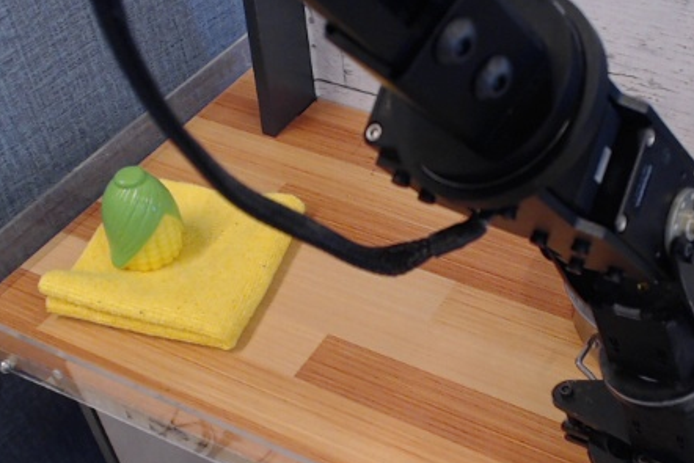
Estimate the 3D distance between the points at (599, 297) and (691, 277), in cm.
3.6
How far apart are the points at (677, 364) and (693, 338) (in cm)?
0.9
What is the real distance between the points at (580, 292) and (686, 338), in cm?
3.5
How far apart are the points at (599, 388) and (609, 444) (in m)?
0.022
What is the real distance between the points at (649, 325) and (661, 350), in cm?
1.1
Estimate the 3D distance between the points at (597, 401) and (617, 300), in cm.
8.6
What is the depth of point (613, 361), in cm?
30.5
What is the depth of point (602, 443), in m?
0.363
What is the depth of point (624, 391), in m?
0.302
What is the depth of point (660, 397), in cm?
29.6
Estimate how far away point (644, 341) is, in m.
0.286
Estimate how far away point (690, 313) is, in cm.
26.7
